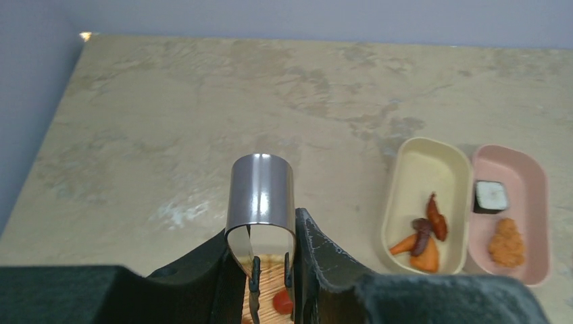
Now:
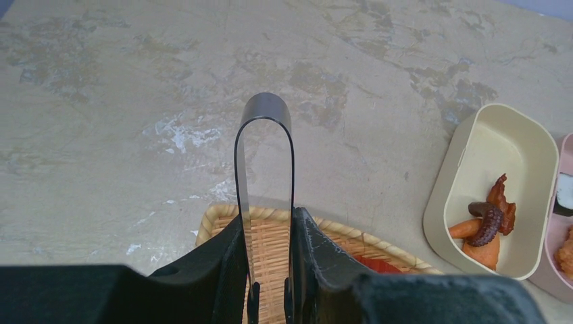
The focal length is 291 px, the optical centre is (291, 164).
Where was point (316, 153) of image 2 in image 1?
hidden
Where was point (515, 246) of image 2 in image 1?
[451, 248]
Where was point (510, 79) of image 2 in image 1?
[434, 107]
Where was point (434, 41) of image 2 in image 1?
[365, 91]
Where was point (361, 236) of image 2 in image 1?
hidden
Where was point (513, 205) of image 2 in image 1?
[442, 216]
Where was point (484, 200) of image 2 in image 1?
[423, 215]
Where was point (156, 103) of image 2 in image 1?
[156, 193]
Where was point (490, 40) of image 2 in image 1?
[412, 79]
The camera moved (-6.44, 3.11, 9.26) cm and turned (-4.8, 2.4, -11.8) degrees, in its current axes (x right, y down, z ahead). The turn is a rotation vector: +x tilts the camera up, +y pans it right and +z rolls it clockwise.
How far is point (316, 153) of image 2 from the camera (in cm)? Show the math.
Match in image 1: hidden, so can't triangulate
Depth by eye ≈ 31.9 cm
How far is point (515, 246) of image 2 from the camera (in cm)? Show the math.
Match in image 1: (451, 248)
Lens distortion: small
With the camera's turn undone = (451, 248) rotated by (4.8, -2.4, 11.8) degrees = (415, 249)
Shift in x = 415 - 515 = -100 px
Pixels from centre = 415 - 291 = 124 px
Depth = (focal length × move right - pixels from centre × move ahead) / shift = (291 × (-6.44) - 124 × 9.26) / (-100) = (-1874.04 - 1148.24) / (-100) = -3022.28 / (-100) = 30.2 cm
